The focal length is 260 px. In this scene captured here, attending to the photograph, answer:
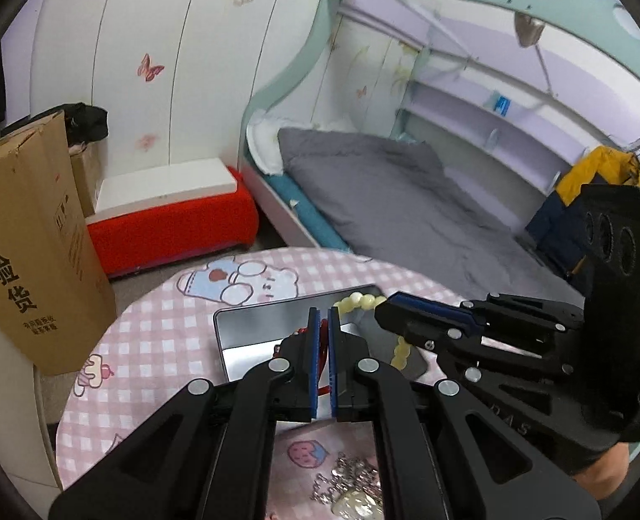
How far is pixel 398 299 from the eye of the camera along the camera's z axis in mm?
143

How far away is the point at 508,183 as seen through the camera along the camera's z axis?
1.177 metres

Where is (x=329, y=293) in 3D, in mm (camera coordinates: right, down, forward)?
(8, 27, 208)

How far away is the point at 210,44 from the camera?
74.7 centimetres

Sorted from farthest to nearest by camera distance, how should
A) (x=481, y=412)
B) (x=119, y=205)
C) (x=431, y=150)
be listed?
(x=431, y=150)
(x=119, y=205)
(x=481, y=412)

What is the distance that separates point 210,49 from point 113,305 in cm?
117.3

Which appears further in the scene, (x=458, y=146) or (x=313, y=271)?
(x=458, y=146)

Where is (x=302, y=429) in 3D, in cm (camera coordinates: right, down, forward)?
(-1.5, 13.9, 17.9)

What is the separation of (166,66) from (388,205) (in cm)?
112.4

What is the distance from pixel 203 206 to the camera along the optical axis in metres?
0.949

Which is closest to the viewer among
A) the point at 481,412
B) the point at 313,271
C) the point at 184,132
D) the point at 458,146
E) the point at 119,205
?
the point at 481,412

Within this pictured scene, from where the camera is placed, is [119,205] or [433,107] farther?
[433,107]

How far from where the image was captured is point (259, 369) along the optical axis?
0.251 ft

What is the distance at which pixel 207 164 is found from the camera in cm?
111.0

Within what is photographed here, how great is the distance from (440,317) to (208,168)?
1.213m

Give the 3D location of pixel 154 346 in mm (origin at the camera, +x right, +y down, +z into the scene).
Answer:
(-152, 81, 193)

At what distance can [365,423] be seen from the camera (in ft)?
0.629

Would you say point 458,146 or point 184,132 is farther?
point 458,146

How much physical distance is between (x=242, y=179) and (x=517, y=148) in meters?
1.559

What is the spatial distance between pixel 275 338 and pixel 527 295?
36.74 inches

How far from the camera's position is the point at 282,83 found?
106.6 cm

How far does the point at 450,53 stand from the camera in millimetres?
1149

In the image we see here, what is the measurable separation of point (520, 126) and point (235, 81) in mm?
1554
